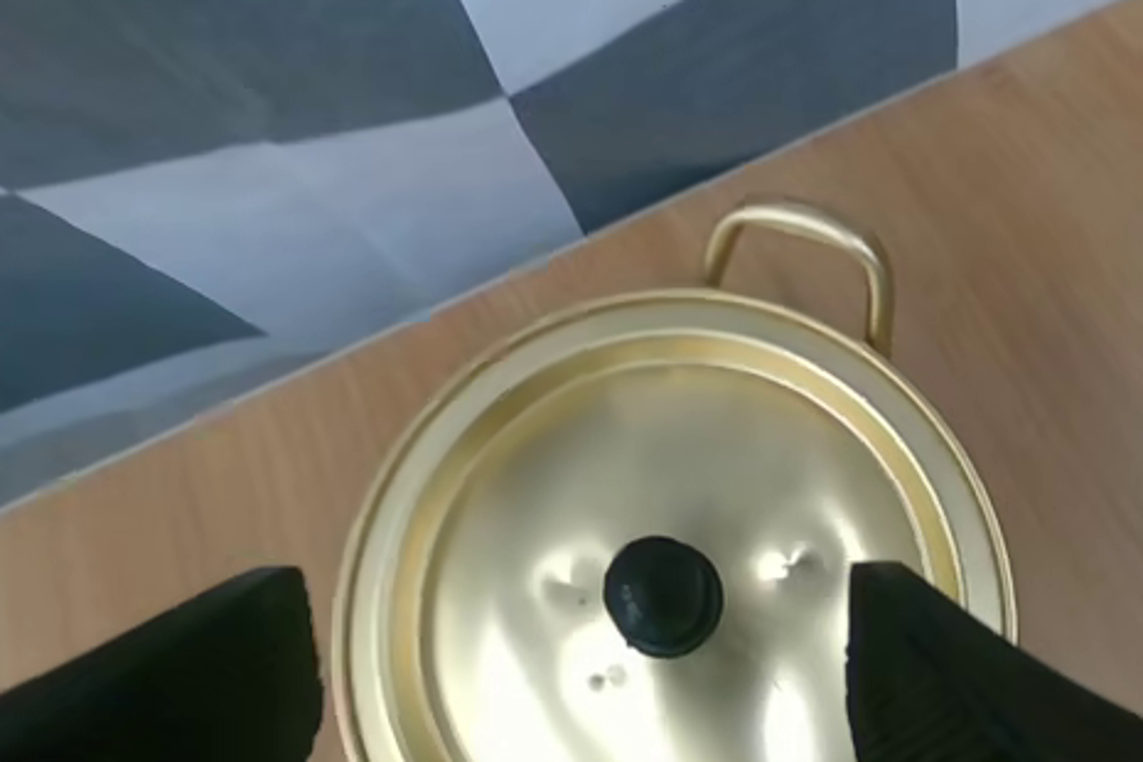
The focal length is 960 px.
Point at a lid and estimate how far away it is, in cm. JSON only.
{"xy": [593, 642], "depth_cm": 23.8}
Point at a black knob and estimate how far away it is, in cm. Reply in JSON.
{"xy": [662, 593], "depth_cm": 21.5}
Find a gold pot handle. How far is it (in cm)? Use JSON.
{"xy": [800, 219], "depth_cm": 24.6}
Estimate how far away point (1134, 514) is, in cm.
30.0
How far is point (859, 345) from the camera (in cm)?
25.5
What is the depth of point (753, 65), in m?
0.33
